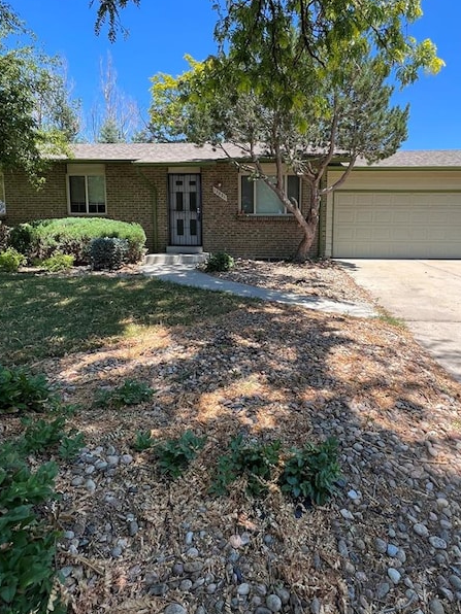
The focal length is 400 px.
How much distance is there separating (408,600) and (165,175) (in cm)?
1251

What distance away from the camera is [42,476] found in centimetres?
169

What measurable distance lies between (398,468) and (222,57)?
413 centimetres

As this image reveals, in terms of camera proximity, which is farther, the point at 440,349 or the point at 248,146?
the point at 248,146

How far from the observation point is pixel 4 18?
740cm

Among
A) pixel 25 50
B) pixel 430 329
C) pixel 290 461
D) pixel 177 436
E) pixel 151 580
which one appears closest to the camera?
pixel 151 580

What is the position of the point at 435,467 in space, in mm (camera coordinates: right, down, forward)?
(1195, 922, 2299)

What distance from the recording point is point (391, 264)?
11.4m

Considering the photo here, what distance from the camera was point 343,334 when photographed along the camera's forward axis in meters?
4.74

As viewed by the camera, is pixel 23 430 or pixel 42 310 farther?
pixel 42 310

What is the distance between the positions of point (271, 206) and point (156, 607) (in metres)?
11.7

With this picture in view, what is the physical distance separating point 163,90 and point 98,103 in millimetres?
18582

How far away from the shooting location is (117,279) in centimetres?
825

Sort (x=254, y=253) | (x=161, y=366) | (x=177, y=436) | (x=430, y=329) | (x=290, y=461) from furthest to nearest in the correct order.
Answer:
1. (x=254, y=253)
2. (x=430, y=329)
3. (x=161, y=366)
4. (x=177, y=436)
5. (x=290, y=461)

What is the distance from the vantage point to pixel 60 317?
5432mm

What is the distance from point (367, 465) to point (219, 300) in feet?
14.3

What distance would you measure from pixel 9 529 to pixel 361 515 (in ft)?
4.78

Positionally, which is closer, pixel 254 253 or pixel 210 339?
pixel 210 339

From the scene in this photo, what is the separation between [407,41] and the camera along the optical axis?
4.30 metres

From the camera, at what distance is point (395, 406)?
2975 millimetres

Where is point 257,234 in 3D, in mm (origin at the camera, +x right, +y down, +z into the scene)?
(871, -2323, 12370)

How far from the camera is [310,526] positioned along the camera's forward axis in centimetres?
187

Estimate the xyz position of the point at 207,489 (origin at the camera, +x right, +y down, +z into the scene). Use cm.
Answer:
(-10, 89, 207)
